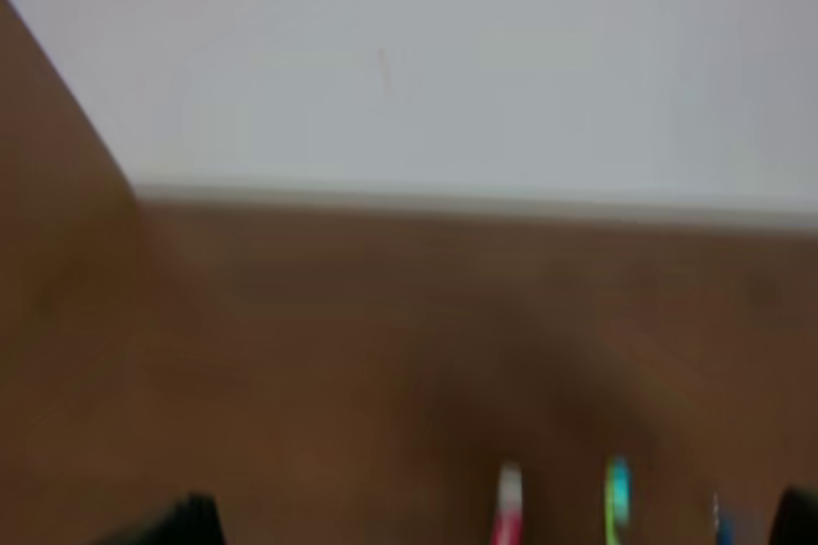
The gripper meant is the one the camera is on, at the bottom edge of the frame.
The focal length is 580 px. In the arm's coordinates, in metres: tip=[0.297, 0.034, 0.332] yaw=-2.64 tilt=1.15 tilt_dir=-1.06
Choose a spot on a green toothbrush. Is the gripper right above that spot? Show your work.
Green toothbrush: pixel (615, 472)
Going straight down, the gripper lands: below the image
Offset right in the image ≈ 0.096 m
Offset up in the image ≈ 0.161 m
Image right, in the arm's axes = (cos(yaw), sin(yaw)) = (cos(-2.64), sin(-2.64)) = (-0.877, -0.481)
Image up, in the arm's axes = (-sin(yaw), cos(yaw)) = (0.481, -0.877)
Move = offset right · image right + offset up · image up = 0.096 · (-0.877, -0.481) + 0.161 · (0.481, -0.877) = (-0.007, -0.187) m
Target = tip + move = (0.297, 0.034) + (-0.007, -0.187) = (0.290, -0.153) m
Length of the move = √((-0.007)² + (-0.187)²) = 0.187 m
Lined up (within 0.02 m)? 0.187 ≥ 0.02, so no
